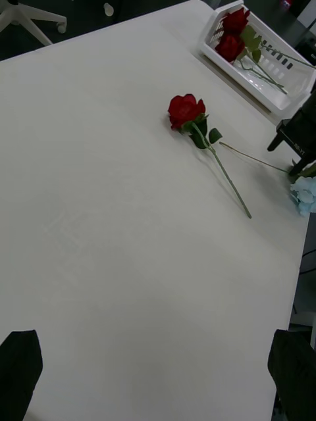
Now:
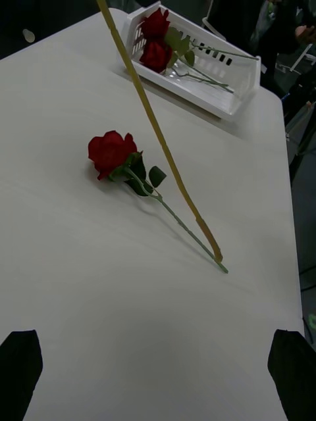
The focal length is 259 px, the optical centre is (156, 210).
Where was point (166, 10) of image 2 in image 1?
[248, 10]
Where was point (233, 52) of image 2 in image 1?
[296, 58]
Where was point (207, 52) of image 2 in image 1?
[272, 53]
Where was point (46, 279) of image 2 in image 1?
[130, 178]
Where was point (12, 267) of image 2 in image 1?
[111, 164]
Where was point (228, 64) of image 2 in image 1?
[288, 68]
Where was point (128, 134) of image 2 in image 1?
[200, 100]
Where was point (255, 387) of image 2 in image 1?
[253, 290]
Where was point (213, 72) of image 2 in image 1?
[273, 72]
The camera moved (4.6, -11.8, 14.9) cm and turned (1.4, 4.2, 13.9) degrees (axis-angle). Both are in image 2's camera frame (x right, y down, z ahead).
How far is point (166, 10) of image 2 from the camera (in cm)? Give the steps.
Match in image 1: (248, 10)
Lens distortion: too large to triangulate
Depth by eye ≈ 74.9 cm
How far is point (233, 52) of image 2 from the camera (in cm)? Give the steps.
Match in image 1: (296, 58)
Lens distortion: too large to triangulate
Depth by eye ≈ 80.1 cm
